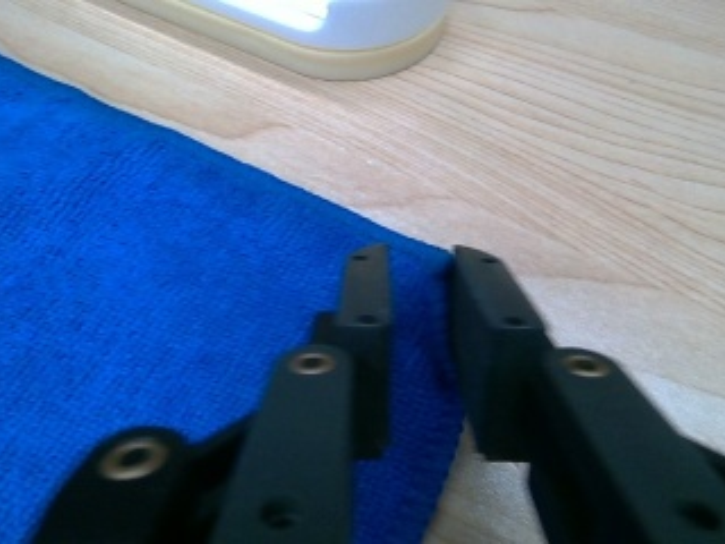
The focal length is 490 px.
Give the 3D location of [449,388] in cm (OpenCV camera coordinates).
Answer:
(1.6, 2.2, 9.1)

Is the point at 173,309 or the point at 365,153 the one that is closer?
the point at 173,309

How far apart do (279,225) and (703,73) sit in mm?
142

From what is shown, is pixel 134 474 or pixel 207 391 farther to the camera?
pixel 207 391

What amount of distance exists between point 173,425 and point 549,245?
95 mm

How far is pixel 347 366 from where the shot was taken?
0.224 feet

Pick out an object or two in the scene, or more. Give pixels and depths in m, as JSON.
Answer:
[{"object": "towel", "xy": [71, 227], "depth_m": 0.129}]

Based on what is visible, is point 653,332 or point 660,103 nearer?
point 653,332

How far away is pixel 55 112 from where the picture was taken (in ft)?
0.493

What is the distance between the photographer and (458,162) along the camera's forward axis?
0.448 ft

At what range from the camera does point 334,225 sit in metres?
0.125

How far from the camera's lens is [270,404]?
6.1cm

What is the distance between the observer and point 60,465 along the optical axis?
0.094 meters

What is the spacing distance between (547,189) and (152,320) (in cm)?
10.5

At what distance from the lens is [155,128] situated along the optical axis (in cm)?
14.4

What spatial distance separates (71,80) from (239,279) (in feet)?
0.327

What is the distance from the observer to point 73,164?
0.139 meters

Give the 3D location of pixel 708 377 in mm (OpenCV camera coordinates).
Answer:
(75, 23, 104)
